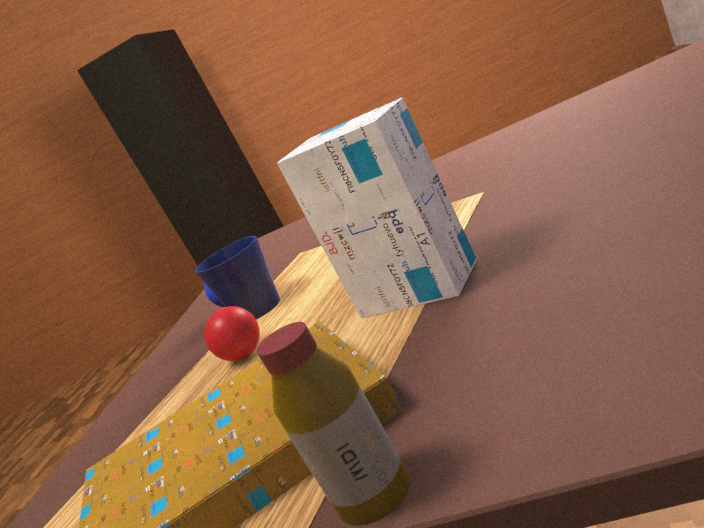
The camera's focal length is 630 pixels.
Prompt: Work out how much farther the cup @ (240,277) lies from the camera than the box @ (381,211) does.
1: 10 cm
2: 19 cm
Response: 2

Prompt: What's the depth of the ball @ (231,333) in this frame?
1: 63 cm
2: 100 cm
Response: 1

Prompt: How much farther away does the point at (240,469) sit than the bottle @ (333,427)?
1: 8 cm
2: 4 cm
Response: 1

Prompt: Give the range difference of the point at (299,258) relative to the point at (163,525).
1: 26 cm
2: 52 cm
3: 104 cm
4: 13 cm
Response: 2

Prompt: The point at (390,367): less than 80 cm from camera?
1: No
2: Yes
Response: 2

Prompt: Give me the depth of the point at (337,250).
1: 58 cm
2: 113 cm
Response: 1

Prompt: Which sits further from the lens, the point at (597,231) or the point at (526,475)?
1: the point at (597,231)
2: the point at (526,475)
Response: 1

